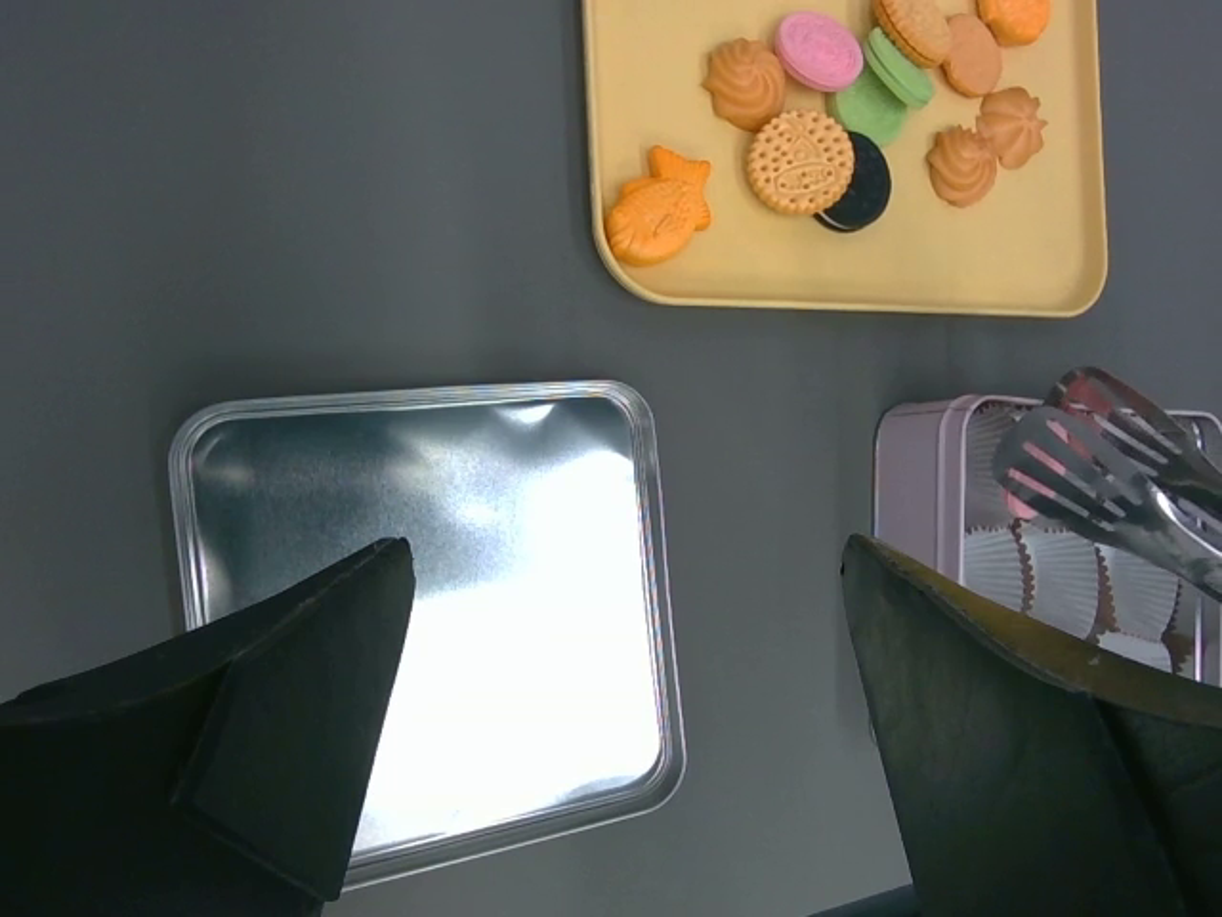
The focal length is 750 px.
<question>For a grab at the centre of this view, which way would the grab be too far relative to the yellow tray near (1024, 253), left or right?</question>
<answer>left</answer>
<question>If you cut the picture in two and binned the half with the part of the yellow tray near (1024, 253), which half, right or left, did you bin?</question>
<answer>right</answer>
